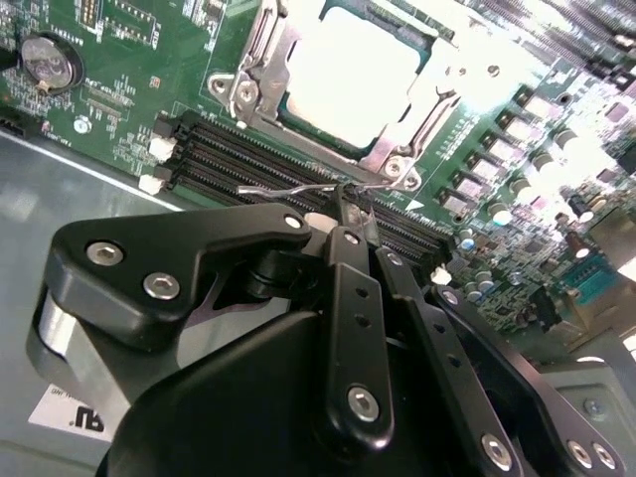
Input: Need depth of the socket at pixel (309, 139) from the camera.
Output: Around 6.6 inches.
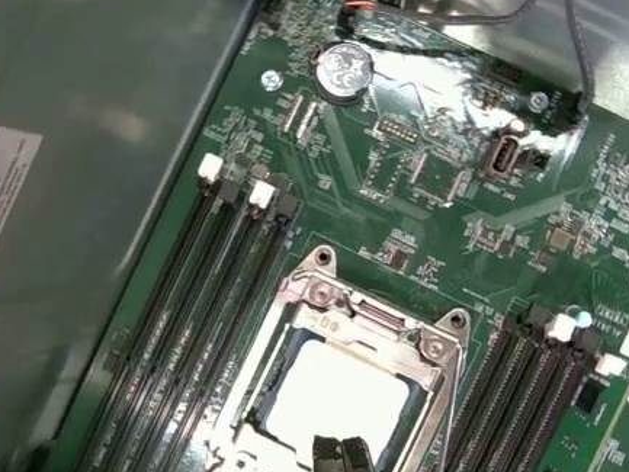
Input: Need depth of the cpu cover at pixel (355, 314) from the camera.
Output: Around 8.4 inches.
